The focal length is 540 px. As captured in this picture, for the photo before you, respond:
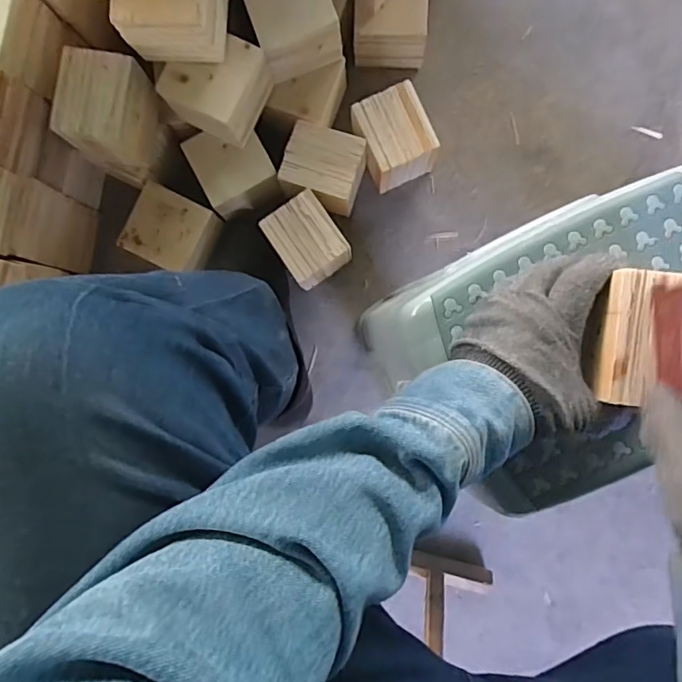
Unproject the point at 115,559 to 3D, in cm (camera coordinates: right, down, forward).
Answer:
(-10.9, 10.5, 25.7)

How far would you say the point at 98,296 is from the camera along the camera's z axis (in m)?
0.305

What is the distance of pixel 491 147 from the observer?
757 mm

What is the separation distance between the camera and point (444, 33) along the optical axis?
30.35 inches

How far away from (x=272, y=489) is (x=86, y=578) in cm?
9.6

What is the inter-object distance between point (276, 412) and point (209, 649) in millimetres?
350

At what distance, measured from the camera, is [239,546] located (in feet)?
0.835

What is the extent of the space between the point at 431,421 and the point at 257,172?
492 mm

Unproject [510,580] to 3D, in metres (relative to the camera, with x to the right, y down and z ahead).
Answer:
(0.236, 0.333, 0.746)

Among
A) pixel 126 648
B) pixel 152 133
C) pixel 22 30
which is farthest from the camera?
pixel 152 133

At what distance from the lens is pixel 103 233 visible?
81.4 cm

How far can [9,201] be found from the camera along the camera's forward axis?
61.9 centimetres

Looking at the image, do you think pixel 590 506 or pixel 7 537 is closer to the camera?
pixel 7 537

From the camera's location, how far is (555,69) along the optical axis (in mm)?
762

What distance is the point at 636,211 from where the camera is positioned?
0.451 metres

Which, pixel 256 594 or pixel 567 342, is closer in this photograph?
pixel 256 594

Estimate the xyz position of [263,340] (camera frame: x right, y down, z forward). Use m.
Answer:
(-0.087, 0.000, 0.603)

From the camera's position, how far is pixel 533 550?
74.6 cm

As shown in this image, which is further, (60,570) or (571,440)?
(571,440)

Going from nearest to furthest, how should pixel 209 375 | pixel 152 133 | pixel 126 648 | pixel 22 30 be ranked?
pixel 126 648
pixel 209 375
pixel 22 30
pixel 152 133

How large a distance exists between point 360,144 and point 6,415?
0.552 m

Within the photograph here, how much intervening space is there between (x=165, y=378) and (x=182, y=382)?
15 millimetres

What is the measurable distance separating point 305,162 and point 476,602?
636 millimetres
